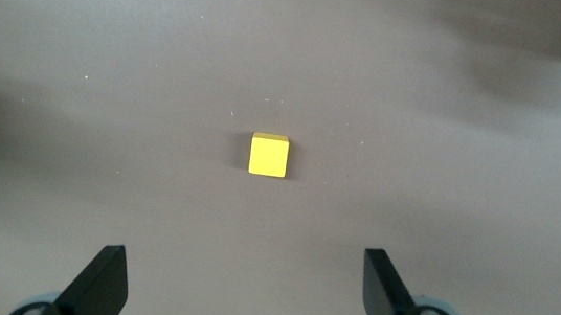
How far laterally do the gripper fingers have to travel to be aligned with the yellow block at 268,156 (cm)? 0.5 cm to the right
So how far away from us is the yellow block at 268,156 in this picture (cm)? 53.3 cm
